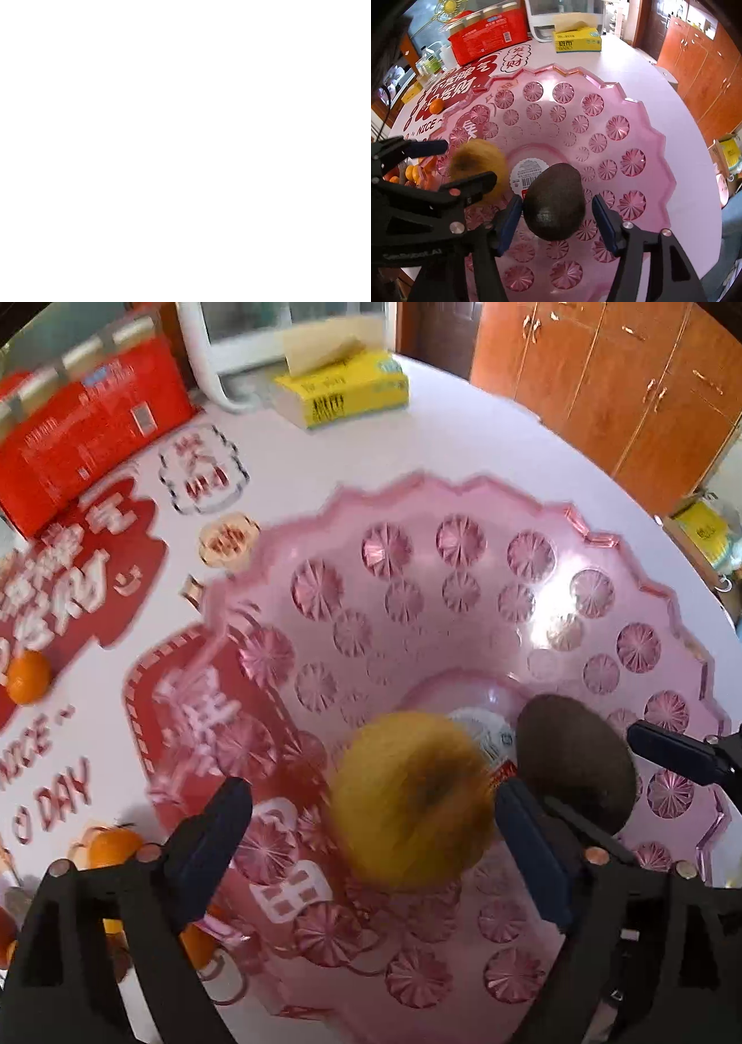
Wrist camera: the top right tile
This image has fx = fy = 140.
farther from camera (point (x=527, y=275) vs the pink bowl seen at (x=637, y=116)): The pink bowl seen at (x=637, y=116).
viewer distance to point (x=599, y=67): 276 mm.
camera range to point (x=528, y=142): 193 mm.
distance the pink bowl seen at (x=637, y=116) to point (x=599, y=67): 231 mm.
distance to point (x=617, y=68) minus distance to point (x=622, y=258): 222 mm.
depth of point (x=574, y=61): 291 mm.
